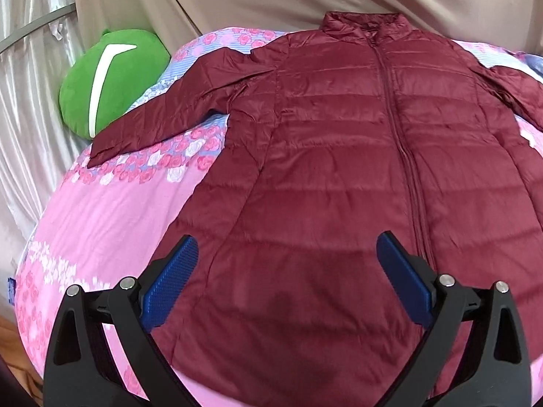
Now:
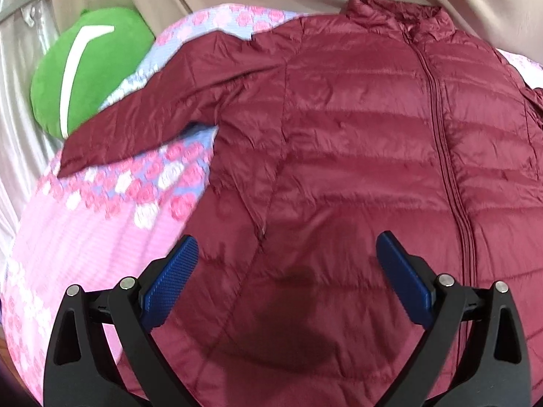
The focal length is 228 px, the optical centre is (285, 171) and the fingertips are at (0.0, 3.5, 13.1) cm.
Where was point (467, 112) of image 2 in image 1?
[414, 88]
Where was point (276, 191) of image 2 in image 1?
[271, 143]
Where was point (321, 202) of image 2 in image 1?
[300, 146]
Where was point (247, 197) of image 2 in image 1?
[252, 149]
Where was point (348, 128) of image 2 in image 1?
[319, 105]
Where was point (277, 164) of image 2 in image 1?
[272, 130]
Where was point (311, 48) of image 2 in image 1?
[296, 56]
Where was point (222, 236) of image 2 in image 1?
[234, 172]
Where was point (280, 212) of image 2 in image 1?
[273, 154]
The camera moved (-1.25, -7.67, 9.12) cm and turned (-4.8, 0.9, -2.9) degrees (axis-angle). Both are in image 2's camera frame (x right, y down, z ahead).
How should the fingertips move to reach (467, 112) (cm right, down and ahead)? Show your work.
In image 1: (414, 88)
Lens distortion: too large to triangulate
Depth by eye ≈ 20.4 cm
Right of the camera ≈ 22.1 cm
Down from the camera ≈ -7.1 cm
From the fingertips = (right, down, depth) - fingertips = (22.1, -7.1, 20.4) - (0.0, 3.5, 13.1) = (22.1, -10.6, 7.3) cm
Would the fingertips close on that exact spot? no
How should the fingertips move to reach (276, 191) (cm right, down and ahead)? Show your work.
In image 1: (271, 143)
Lens distortion: small
With the camera's turn undone = (271, 143) rotated by (4.8, -0.9, 2.9) degrees = (269, 123)
Parallax in y = 123 - 191 = -68 px
Pixels from centre = 123 - 171 = -48 px
Depth = (focal length × move down - pixels from centre × move ahead) / parallax = (228 × (-7.67) - (-48) × 9.12) / (-68) = (-1748.76 - (-437.76)) / (-68) = -1311 / (-68) = 19.3 cm
Right of the camera = (x - centre x) × depth / focal length = (276 - 285) × 19.3 / 228 = -0.8 cm
Down from the camera = (y - centre y) × depth / focal length = (191 - 171) × 19.3 / 228 = 1.7 cm
From the fingertips = (right, down, depth) - fingertips = (-0.8, 1.7, 19.3) - (0.0, 3.5, 13.1) = (-0.8, -1.8, 6.2) cm
Would the fingertips close on that exact spot? no
